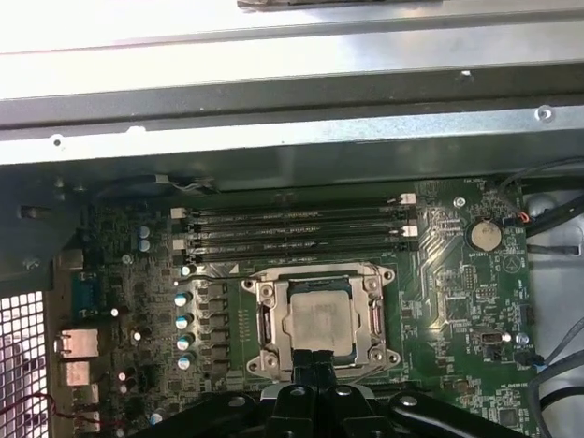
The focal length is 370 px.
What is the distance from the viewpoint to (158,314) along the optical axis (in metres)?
0.249

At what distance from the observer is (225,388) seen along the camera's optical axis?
0.809ft

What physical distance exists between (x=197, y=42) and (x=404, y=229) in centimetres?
20.7

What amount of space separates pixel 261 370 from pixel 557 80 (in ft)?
0.721

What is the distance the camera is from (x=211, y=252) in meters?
0.250

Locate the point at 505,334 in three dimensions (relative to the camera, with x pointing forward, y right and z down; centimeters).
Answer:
(23.7, 13.7, 7.4)

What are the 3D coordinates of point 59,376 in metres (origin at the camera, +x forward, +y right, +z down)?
(0.220, -0.141, 0.095)

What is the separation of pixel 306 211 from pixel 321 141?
0.482 feet

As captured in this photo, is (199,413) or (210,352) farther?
(210,352)

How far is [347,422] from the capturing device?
9.4 centimetres

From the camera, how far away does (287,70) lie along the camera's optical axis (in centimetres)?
28.2

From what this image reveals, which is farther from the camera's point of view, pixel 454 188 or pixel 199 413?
pixel 454 188

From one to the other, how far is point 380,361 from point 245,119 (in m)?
0.197

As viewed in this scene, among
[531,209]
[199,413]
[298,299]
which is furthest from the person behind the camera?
[531,209]

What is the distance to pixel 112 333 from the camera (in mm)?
243

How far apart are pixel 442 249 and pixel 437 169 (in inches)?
2.37

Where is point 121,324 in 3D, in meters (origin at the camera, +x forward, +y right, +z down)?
(0.249, -0.116, 0.071)

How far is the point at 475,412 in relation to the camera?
0.808 ft

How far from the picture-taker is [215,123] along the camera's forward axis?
0.105 m

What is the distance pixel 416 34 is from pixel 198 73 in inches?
6.60

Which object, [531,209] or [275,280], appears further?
[531,209]

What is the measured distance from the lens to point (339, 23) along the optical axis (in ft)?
0.929

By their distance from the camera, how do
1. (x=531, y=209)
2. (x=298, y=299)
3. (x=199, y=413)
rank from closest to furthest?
(x=199, y=413)
(x=298, y=299)
(x=531, y=209)
